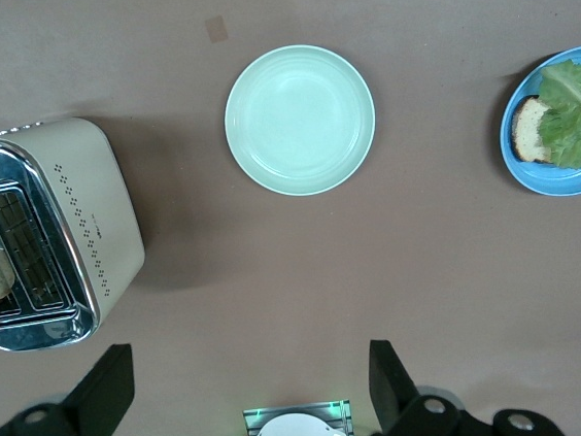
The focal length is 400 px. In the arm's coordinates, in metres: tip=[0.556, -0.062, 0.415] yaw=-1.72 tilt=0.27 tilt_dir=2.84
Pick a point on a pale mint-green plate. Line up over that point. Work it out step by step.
Pale mint-green plate: pixel (300, 107)
Spot straight below the gripper: (282, 141)
Error right in the image ≈ 0.025 m
Error up in the image ≈ 0.045 m
Image right, in the arm's axes = (cos(yaw), sin(yaw)) = (cos(-1.72), sin(-1.72)) = (-0.149, -0.989)
Image up, in the arm's axes = (-sin(yaw), cos(yaw)) = (0.989, -0.149)
Move = error right * image right + error up * image up = 0.025 * (-0.149, -0.989) + 0.045 * (0.989, -0.149) = (0.041, -0.031) m
New position = tip + move = (0.556, -0.062) + (0.041, -0.031) = (0.597, -0.093) m
Distance to move = sqrt(0.041^2 + (-0.031)^2) = 0.051 m
Lined up already (within 0.02 m)? 0.051 >= 0.02, so no
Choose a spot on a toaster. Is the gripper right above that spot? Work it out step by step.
Toaster: pixel (43, 185)
Spot straight below the gripper: (282, 141)
Error right in the image ≈ -0.239 m
Error up in the image ≈ -0.006 m
Image right, in the arm's axes = (cos(yaw), sin(yaw)) = (cos(-1.72), sin(-1.72)) = (-0.149, -0.989)
Image up, in the arm's axes = (-sin(yaw), cos(yaw)) = (0.989, -0.149)
Move = error right * image right + error up * image up = -0.239 * (-0.149, -0.989) + (-0.006) * (0.989, -0.149) = (0.030, 0.237) m
New position = tip + move = (0.556, -0.062) + (0.030, 0.237) = (0.586, 0.175) m
Distance to move = sqrt(0.030^2 + 0.237^2) = 0.239 m
Lined up (within 0.02 m)? 0.239 >= 0.02, so no
